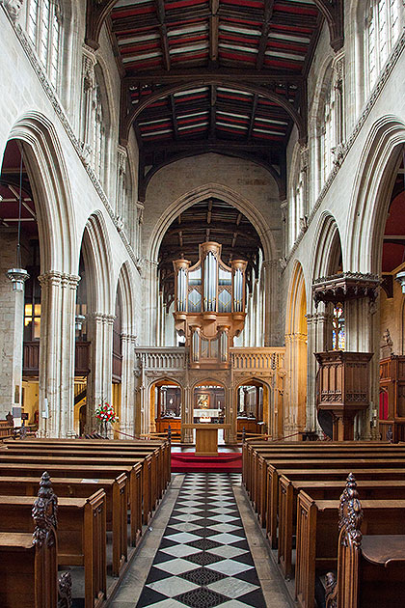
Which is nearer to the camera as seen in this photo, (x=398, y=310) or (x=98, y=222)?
(x=98, y=222)

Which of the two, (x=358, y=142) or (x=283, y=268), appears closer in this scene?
(x=358, y=142)

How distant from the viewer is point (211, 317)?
2281 cm

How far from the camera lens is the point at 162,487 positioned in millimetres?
9031

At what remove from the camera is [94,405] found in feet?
51.0

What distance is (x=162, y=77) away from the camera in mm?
17844

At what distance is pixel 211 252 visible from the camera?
23797 mm

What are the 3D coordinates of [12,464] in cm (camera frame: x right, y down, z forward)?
(-169, 143, 536)

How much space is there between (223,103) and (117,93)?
4.65 m

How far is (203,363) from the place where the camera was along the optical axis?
21.7m

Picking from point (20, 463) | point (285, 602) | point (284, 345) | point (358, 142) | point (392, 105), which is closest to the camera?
point (285, 602)

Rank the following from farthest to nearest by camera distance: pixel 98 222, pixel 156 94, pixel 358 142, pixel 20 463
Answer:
pixel 156 94 → pixel 98 222 → pixel 358 142 → pixel 20 463

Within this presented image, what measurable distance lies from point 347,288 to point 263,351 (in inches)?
424

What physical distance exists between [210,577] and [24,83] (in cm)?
722

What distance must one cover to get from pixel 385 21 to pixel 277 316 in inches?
539

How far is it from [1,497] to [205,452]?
10816 mm

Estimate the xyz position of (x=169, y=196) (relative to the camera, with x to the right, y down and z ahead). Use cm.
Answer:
(-130, -420, 2352)

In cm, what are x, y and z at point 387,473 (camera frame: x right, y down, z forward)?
(159, 146, 520)

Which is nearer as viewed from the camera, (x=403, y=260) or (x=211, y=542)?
(x=211, y=542)

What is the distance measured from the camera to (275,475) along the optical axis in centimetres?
554

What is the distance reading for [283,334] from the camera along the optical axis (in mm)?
22438

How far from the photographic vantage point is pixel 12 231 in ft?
60.4

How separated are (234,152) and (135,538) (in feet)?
64.0
